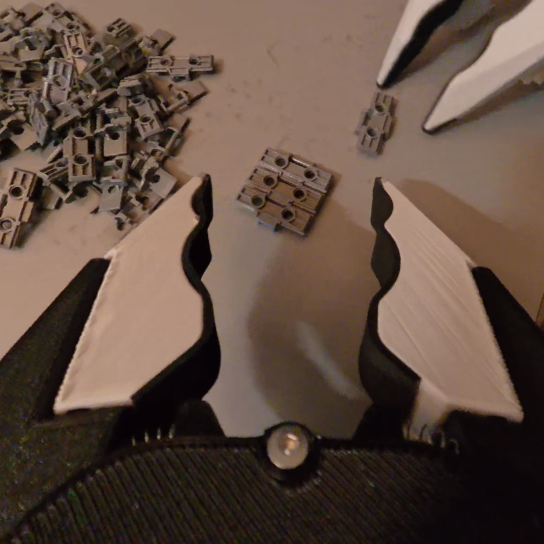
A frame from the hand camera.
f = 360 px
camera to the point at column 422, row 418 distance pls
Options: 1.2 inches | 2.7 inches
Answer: 2.7 inches
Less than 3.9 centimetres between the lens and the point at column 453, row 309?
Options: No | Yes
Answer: No
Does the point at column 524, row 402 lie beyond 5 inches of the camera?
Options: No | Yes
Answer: No
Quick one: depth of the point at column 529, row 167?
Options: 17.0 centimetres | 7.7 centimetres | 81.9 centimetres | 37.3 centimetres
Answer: 17.0 centimetres
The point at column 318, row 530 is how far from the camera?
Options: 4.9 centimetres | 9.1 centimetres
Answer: 4.9 centimetres
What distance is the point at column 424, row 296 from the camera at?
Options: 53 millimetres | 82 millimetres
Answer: 82 millimetres
